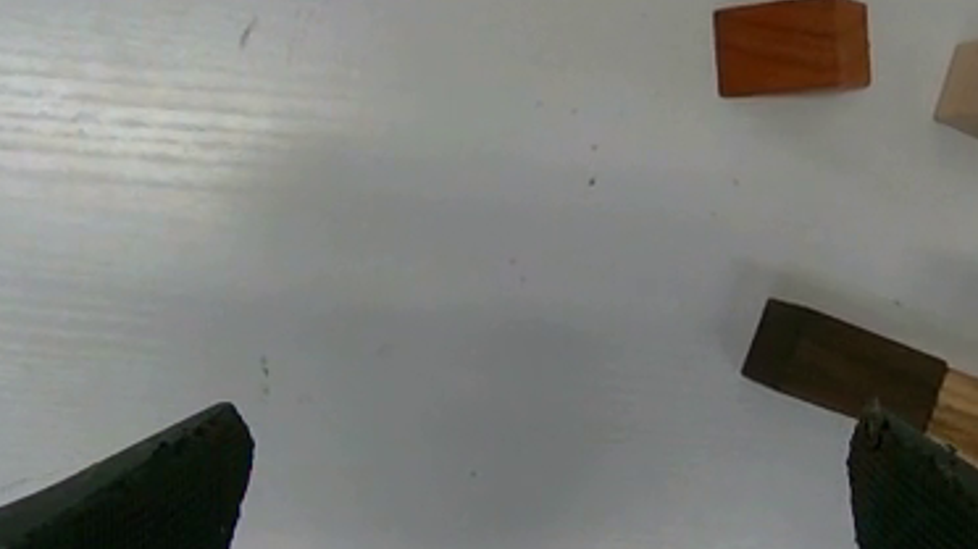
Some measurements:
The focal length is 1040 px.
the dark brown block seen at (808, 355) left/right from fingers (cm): right: 7.9
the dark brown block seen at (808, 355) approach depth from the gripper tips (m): 0.122
